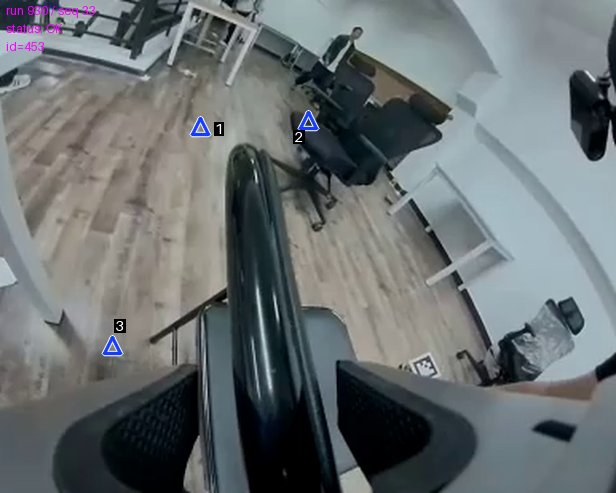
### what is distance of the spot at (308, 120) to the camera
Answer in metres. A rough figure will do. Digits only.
1.5

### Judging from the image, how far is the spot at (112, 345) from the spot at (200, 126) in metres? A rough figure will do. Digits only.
1.6

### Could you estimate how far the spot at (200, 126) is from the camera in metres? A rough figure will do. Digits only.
1.6

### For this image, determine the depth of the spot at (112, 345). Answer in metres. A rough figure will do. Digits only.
0.6

